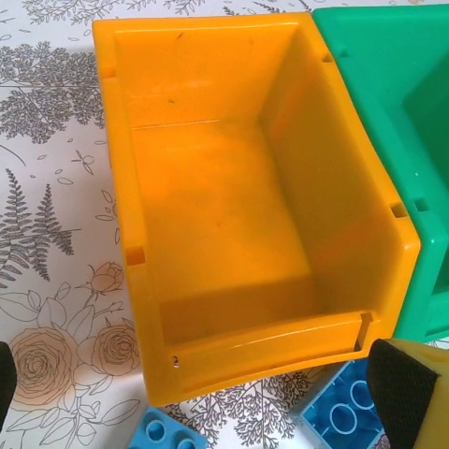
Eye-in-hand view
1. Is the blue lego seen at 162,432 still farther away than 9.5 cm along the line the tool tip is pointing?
No.
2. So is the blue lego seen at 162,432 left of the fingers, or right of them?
Left.
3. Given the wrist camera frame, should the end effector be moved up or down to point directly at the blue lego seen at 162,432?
Down.
